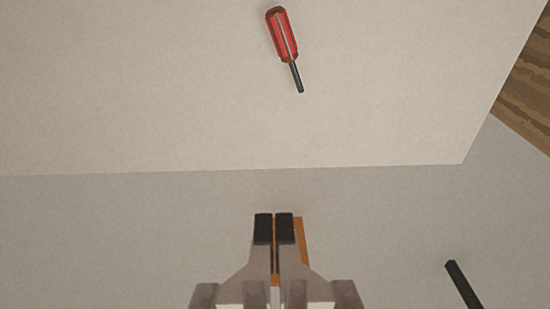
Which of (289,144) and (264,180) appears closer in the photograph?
(289,144)

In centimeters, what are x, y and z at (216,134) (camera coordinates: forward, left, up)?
(43.9, 9.1, 3.2)

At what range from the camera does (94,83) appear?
1.249 ft

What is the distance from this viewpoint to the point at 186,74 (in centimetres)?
37.8

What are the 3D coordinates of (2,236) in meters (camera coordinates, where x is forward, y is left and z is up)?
(1.975, 1.926, -0.579)

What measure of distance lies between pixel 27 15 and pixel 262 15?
0.275 meters

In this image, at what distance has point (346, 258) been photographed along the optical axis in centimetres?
234.1

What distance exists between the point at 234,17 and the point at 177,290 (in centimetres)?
273.5

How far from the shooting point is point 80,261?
2197mm

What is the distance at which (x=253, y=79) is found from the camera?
0.387 m

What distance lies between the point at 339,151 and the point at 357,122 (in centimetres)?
6.0

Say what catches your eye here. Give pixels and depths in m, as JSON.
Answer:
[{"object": "screwdriver", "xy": [284, 40], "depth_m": 0.334}]

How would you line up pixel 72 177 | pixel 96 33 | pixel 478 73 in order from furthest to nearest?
pixel 72 177
pixel 478 73
pixel 96 33

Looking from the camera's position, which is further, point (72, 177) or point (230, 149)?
point (72, 177)

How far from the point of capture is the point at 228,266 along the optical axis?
233.3 centimetres

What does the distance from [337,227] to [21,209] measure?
2.136 m

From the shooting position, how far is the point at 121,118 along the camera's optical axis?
0.415 m

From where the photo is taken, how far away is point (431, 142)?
1.532ft
